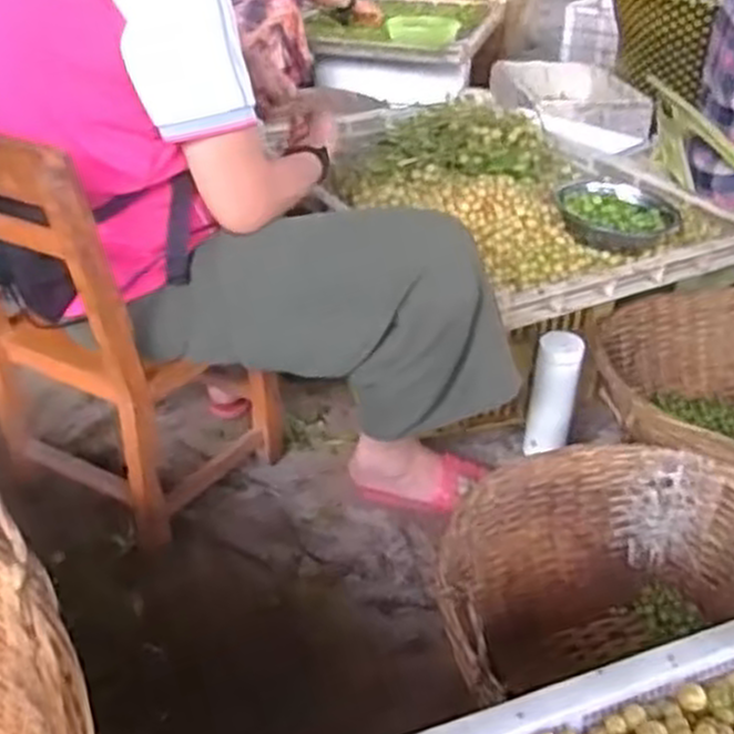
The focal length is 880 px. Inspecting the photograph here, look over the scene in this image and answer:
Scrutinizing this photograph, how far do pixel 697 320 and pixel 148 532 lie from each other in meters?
0.99

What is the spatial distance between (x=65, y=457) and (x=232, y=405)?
324mm

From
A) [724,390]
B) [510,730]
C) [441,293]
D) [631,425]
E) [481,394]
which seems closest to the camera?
[510,730]

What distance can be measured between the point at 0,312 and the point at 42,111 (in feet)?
1.10

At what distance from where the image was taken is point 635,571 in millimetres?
1212

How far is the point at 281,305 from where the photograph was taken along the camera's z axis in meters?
1.08

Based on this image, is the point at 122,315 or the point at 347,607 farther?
the point at 347,607

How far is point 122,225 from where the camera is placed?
3.493 feet

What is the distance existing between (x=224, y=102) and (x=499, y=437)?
30.54 inches

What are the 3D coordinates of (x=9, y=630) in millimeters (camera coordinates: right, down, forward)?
(-284, 209, 702)

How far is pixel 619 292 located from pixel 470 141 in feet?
1.57

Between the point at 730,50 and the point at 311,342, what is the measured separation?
2.872 ft

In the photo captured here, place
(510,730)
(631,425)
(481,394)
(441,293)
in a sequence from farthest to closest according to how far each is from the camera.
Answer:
(631,425) > (481,394) > (441,293) > (510,730)

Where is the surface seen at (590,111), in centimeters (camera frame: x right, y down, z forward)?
(67.6, -77.4, 266.7)

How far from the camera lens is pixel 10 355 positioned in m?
1.19

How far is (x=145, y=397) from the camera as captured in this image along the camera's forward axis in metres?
1.14

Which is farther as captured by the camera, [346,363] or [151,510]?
[151,510]

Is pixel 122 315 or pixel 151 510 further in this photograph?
pixel 151 510

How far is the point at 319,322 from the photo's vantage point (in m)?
1.08

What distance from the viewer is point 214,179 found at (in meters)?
1.09

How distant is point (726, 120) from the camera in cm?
145.1

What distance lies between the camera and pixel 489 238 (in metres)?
1.30

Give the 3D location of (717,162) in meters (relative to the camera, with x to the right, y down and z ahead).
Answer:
(0.597, -0.348, 1.502)
